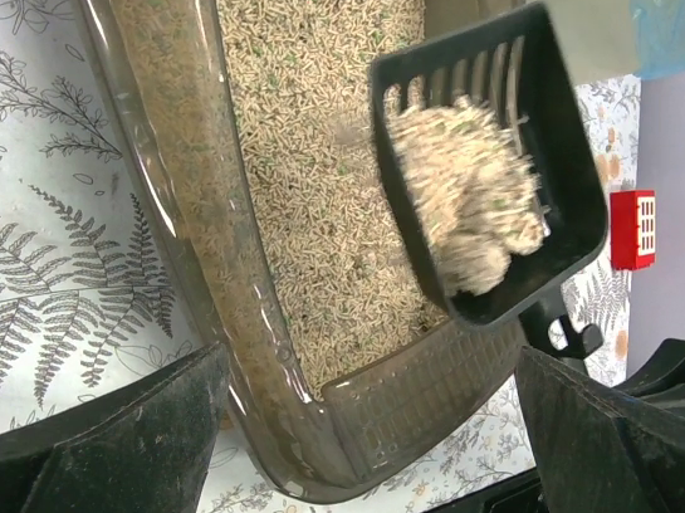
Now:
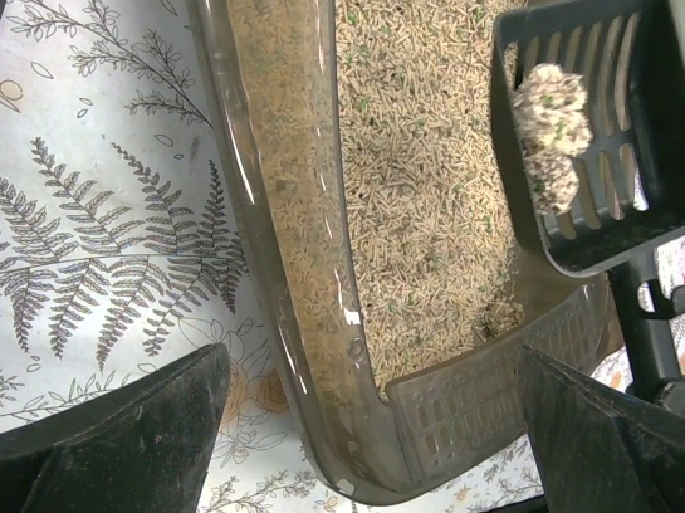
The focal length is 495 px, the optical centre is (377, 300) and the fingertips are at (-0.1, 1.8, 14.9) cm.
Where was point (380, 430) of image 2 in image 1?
[318, 429]
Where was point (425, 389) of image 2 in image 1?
[361, 387]
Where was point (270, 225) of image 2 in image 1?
[190, 248]
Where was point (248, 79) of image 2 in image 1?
[158, 115]
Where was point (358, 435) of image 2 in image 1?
[299, 436]
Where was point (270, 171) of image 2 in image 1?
[190, 198]
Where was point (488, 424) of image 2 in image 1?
[426, 414]
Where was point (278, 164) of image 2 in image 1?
[197, 190]
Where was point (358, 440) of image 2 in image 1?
[300, 442]
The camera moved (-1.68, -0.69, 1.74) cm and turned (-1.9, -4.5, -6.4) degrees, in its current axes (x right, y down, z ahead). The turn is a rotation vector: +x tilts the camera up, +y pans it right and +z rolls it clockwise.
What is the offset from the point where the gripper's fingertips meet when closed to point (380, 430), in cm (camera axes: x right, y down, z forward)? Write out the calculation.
In image 1: (318, 429)
Lens distortion: small
Corrected for the turn = (318, 429) rotated by (1.9, 4.5, 6.4) degrees = (345, 406)
Parallax in x = 345 − 380 = -35 px
Pixels from centre = 345 − 377 = -32 px
Depth = (focal length × move right − pixels from centre × move ahead) ÷ parallax = (495 × (-1.68) − (-32) × 1.74) ÷ (-35) = (-831.6 − (-55.68)) ÷ (-35) = -775.92 ÷ (-35) = 22.2 cm
Right of the camera = (x − centre x) × depth ÷ focal length = (380 − 377) × 22.2 ÷ 495 = 0.1 cm
Down from the camera = (y − centre y) × depth ÷ focal length = (430 − 300) × 22.2 ÷ 495 = 5.8 cm
Offset = (right, down, depth) − fingertips = (0.1, 5.8, 22.2) − (-0.1, 1.8, 14.9) = (0.2, 4.0, 7.3) cm
Between the fingers? no
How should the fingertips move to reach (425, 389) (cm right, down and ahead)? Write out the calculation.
In image 1: (361, 387)
Lens distortion: small
Corrected for the turn = (361, 387) rotated by (1.9, 4.5, 6.4) degrees = (391, 370)
Parallax in x = 391 − 425 = -34 px
Pixels from centre = 391 − 377 = 14 px
Depth = (focal length × move right − pixels from centre × move ahead) ÷ parallax = (495 × (-1.68) − 14 × 1.74) ÷ (-34) = (-831.6 − 24.36) ÷ (-34) = -855.96 ÷ (-34) = 25.2 cm
Right of the camera = (x − centre x) × depth ÷ focal length = (425 − 377) × 25.2 ÷ 495 = 2.4 cm
Down from the camera = (y − centre y) × depth ÷ focal length = (389 − 300) × 25.2 ÷ 495 = 4.5 cm
Offset = (right, down, depth) − fingertips = (2.4, 4.5, 25.2) − (-0.1, 1.8, 14.9) = (2.5, 2.7, 10.3) cm
Between the fingers? no
